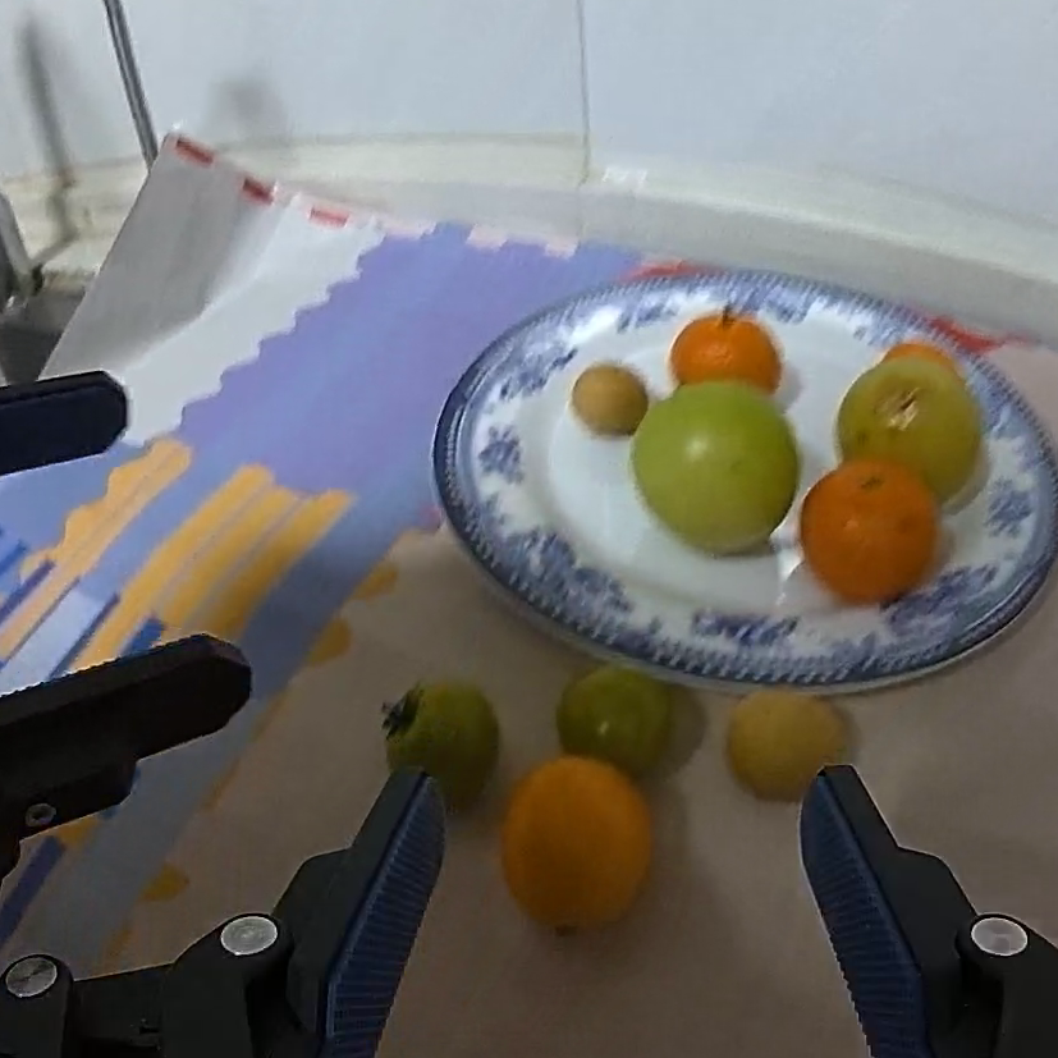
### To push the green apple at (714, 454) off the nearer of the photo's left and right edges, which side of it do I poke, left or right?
left

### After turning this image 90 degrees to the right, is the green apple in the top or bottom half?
bottom

